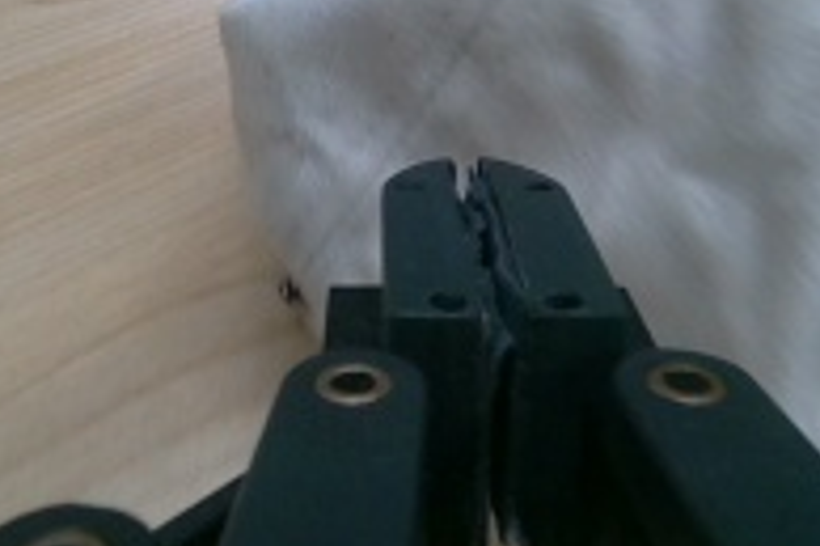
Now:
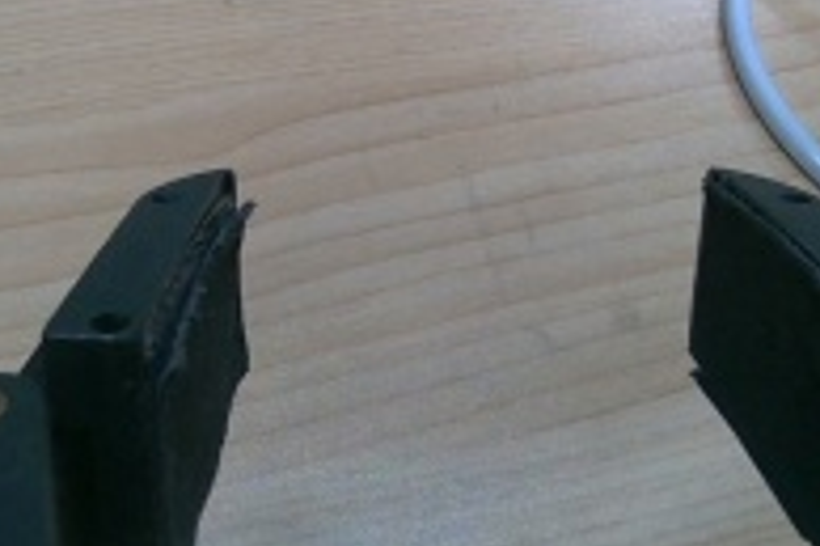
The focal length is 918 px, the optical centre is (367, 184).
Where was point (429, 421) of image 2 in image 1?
out of view
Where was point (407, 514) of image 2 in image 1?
out of view
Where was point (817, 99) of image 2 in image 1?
out of view
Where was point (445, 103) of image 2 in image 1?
out of view
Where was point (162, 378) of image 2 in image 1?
on the gripper
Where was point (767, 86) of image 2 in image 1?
out of view
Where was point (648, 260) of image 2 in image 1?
out of view
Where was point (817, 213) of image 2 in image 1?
on the gripper
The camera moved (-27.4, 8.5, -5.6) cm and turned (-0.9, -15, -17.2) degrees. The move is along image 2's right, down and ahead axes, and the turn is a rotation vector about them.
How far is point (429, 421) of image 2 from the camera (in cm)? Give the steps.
In image 1: out of view, so can't triangulate
Depth by eye ≈ 15.3 cm
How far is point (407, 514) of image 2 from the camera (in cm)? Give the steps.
In image 1: out of view, so can't triangulate
Depth by eye ≈ 14.4 cm
